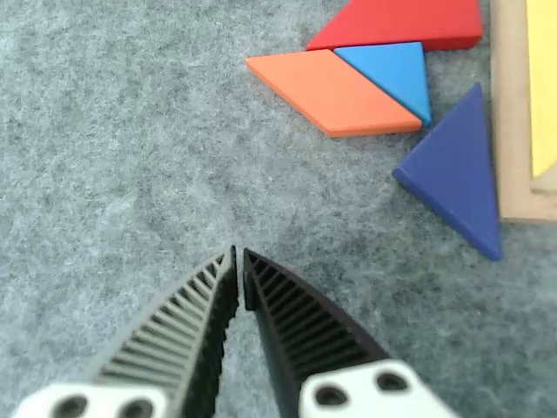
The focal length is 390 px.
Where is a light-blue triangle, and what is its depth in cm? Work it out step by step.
Pixel: (395, 65)
Edges: (381, 87), (418, 43)
Apparent size = √((418 - 381)² + (87 - 43)²) = 57 px
Physical size ≈ 2.3 cm
Distance = focal length × physical size / apparent size = 390 × 2.3 / 57 = 15.7 cm
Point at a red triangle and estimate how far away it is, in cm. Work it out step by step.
Pixel: (439, 23)
Edges: (327, 25), (480, 25)
Apparent size = 480 - 327 = 153 px
Physical size ≈ 5.8 cm
Distance = focal length × physical size / apparent size = 390 × 5.8 / 153 = 14.8 cm
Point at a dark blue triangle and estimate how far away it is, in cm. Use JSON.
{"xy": [447, 170], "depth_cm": 14.1}
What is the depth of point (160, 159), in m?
0.16
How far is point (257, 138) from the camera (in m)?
0.16
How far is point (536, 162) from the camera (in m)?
0.14
